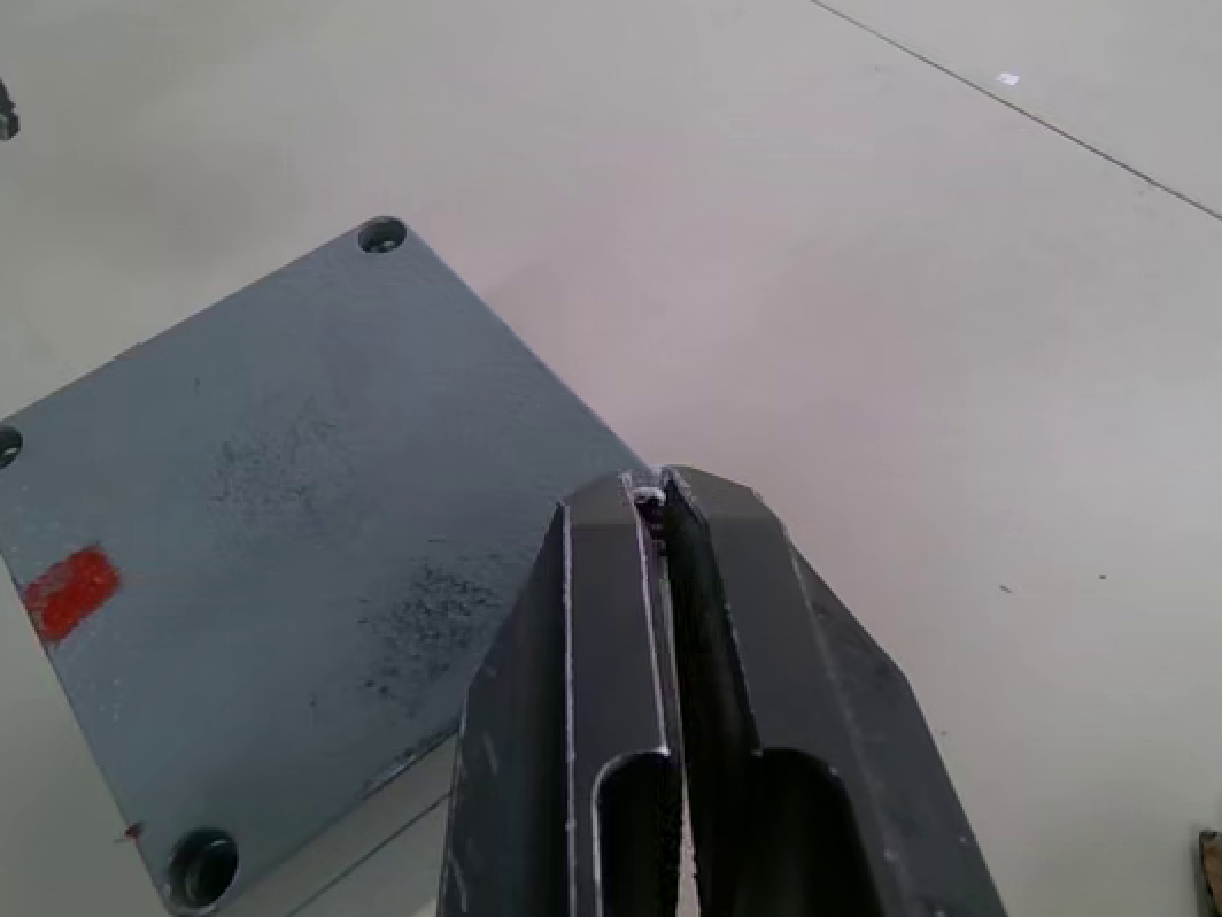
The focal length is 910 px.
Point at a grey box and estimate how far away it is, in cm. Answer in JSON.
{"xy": [267, 527], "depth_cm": 11.1}
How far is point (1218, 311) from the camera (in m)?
0.187
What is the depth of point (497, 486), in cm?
11.4
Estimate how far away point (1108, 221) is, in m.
0.204
